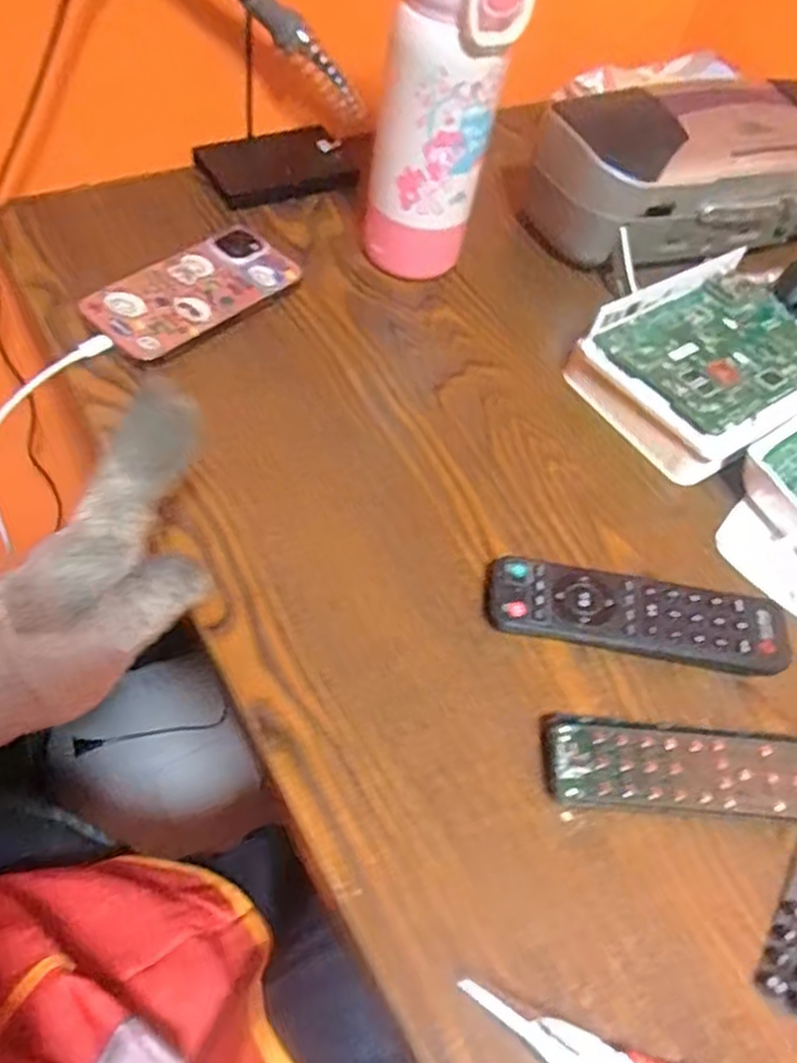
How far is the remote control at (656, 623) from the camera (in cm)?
40.2
